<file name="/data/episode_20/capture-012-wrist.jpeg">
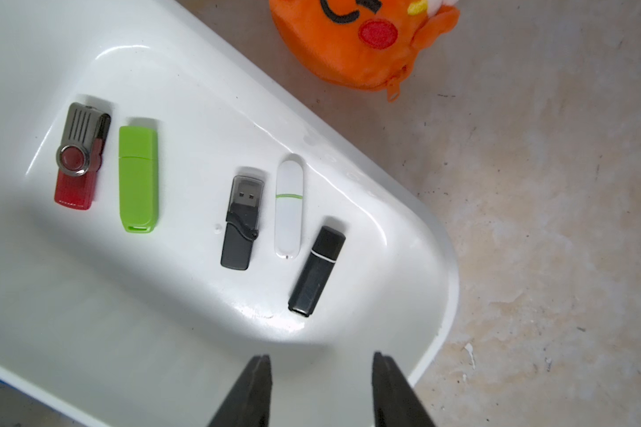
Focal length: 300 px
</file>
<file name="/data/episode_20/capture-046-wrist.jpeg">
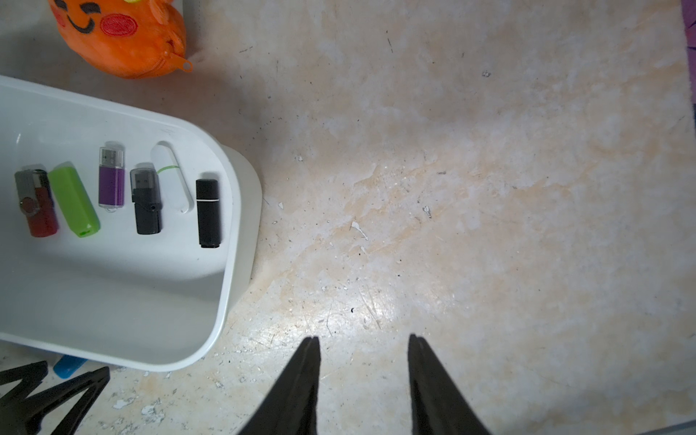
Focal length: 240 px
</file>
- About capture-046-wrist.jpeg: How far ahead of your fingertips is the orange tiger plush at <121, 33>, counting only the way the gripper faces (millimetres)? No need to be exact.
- Around 133 millimeters
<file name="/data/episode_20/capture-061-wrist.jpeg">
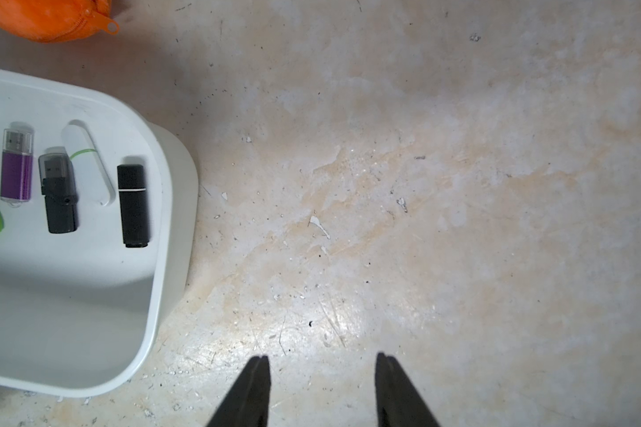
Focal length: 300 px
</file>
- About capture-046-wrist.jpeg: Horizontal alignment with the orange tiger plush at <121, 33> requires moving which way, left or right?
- Left
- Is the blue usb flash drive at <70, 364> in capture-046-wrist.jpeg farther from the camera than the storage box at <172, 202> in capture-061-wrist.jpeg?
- Yep
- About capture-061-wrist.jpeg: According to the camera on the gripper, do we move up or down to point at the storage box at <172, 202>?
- Up
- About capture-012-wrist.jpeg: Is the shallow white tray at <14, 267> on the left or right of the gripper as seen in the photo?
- Left
